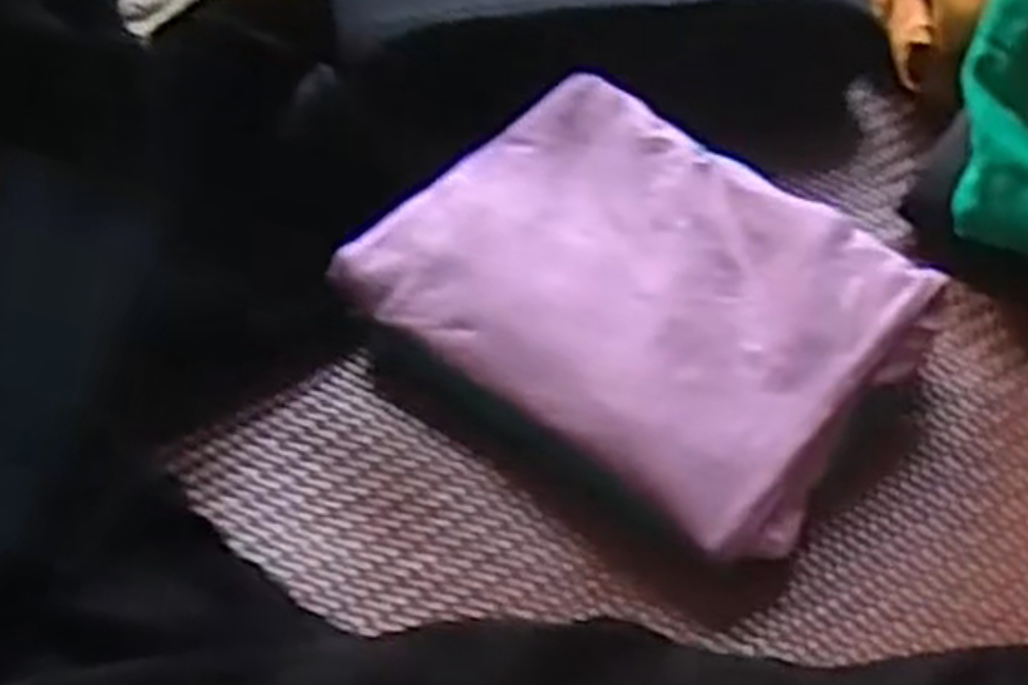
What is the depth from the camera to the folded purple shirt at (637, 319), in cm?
59.8
